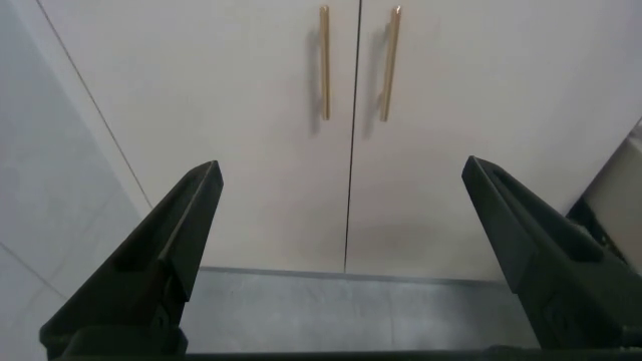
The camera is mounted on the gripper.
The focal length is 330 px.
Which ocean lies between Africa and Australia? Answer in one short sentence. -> The Indian Ocean lies between Africa and Australia.
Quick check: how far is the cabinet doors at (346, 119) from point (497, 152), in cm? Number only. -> 24.2
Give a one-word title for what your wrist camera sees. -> Cabinet
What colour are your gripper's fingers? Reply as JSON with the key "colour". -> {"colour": "black"}
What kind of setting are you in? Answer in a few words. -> Indoors, facing a closed cupboard
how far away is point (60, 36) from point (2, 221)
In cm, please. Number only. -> 23.9
